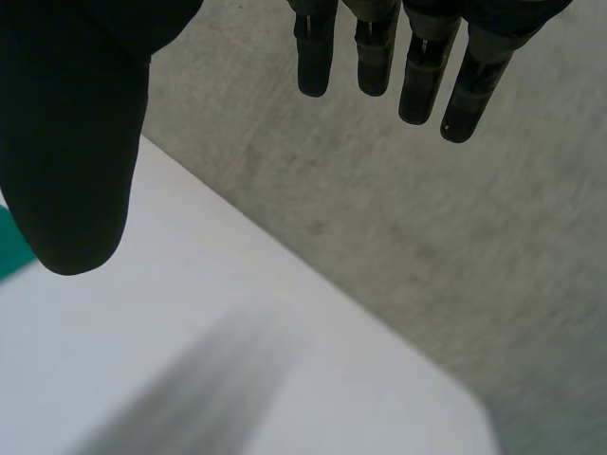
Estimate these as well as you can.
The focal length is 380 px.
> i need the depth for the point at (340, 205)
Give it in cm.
68.9 centimeters
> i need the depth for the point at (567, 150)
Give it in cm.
56.7 centimeters
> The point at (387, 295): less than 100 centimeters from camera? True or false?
True
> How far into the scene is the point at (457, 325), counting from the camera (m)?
0.673 meters
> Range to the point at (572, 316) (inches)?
24.1 inches
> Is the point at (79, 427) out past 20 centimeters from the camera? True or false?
True
